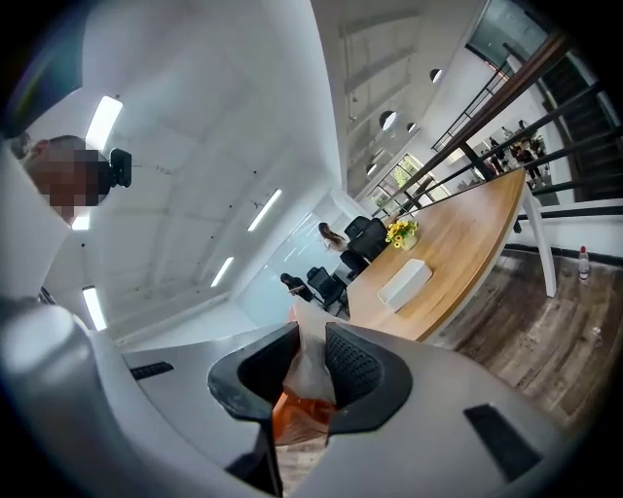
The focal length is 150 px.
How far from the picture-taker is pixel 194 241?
312.3cm

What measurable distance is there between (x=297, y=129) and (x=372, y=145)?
4.02 meters

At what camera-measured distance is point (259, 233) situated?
174.69 inches

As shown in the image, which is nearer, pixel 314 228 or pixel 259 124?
pixel 259 124

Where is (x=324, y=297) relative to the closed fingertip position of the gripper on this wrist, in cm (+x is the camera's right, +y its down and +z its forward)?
(27.0, 93.9, 292.5)

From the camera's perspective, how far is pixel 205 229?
3.19 meters

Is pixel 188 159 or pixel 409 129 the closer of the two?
pixel 188 159

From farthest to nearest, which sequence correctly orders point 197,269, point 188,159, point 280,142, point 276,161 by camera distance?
point 197,269
point 276,161
point 280,142
point 188,159

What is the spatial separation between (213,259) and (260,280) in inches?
63.57

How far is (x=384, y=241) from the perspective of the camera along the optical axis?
5.256ft

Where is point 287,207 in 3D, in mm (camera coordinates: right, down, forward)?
(-728, -1274, 4216)

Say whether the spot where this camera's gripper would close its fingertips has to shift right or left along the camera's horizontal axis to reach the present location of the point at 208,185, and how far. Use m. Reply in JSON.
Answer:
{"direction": "left", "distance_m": 2.071}

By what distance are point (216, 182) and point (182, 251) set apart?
1.96 meters

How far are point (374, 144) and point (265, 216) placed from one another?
5010 mm

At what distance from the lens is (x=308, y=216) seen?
13.679 ft

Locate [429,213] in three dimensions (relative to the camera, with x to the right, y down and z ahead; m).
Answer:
(0.832, -0.263, 0.861)

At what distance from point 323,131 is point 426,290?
2436 mm

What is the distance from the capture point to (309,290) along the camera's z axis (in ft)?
10.13

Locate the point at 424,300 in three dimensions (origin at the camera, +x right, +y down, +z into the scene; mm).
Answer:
(366, 161, 395)

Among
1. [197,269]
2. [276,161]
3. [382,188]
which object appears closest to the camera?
[276,161]

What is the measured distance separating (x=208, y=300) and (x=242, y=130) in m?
4.67

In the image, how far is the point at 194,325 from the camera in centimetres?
331.8

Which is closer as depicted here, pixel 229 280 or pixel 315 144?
pixel 315 144

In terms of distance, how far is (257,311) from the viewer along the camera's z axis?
4.66 m

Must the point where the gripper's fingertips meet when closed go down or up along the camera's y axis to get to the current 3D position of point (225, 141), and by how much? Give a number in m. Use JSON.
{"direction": "up", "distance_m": 1.997}

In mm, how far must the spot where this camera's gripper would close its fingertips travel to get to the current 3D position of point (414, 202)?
2325

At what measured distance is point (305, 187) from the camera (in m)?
4.05
